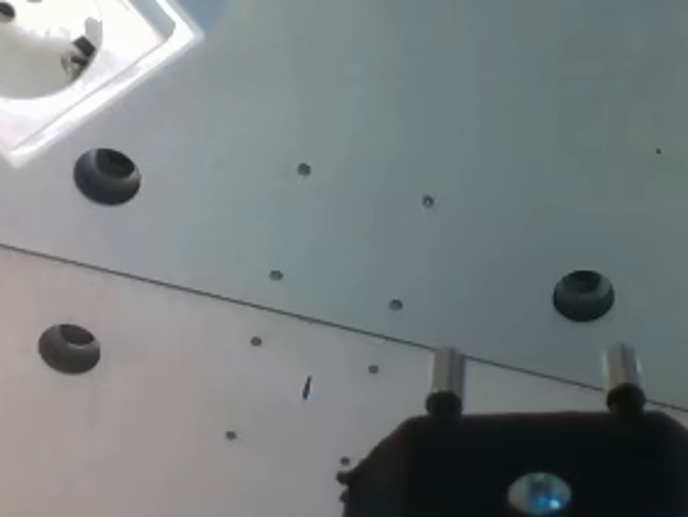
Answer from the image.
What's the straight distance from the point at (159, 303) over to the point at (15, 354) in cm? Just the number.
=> 4.7
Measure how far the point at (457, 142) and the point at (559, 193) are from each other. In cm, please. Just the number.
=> 3.3
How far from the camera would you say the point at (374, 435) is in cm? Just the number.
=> 46.2
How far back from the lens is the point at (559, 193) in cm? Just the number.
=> 41.4
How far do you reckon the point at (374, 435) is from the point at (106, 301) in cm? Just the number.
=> 9.0
